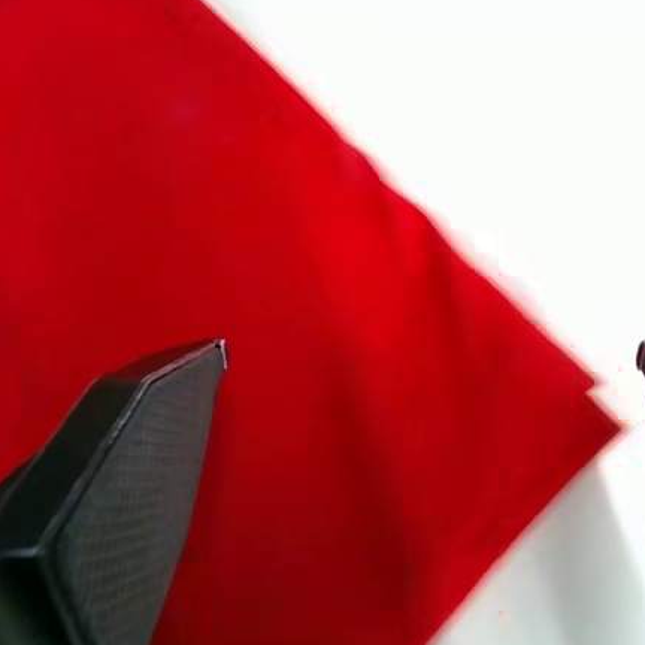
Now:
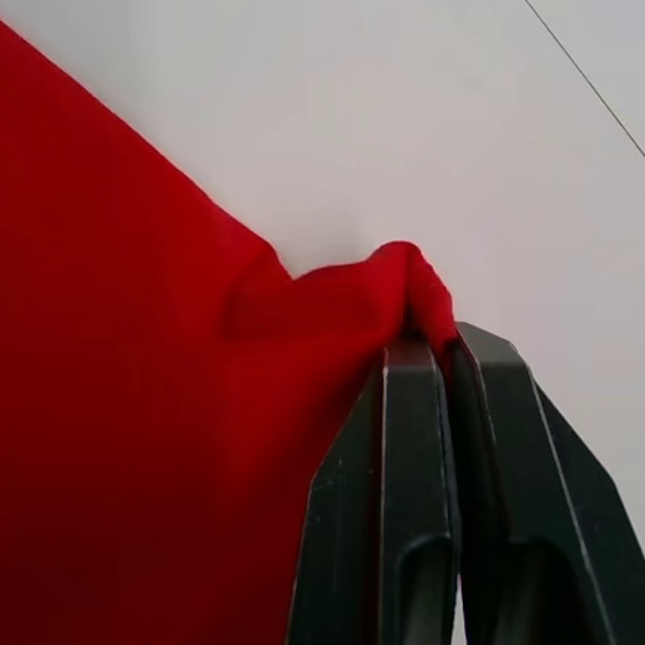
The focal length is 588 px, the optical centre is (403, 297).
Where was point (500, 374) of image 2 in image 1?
on the gripper
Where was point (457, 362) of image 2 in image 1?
on the gripper
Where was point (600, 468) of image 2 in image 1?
on the gripper
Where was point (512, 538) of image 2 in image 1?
on the gripper
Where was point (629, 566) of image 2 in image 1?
on the gripper
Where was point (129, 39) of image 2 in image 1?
out of view
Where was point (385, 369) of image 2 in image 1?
on the gripper
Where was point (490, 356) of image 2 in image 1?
on the gripper
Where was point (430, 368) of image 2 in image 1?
on the gripper
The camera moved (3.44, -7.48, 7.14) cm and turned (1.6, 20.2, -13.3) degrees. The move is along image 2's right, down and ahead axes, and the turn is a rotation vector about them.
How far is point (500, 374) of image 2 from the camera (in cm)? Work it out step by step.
In image 1: it moves with the camera, so can't triangulate
Depth ≈ 7.0 cm
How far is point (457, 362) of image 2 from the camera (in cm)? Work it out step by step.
In image 1: it moves with the camera, so can't triangulate
Depth ≈ 7.7 cm
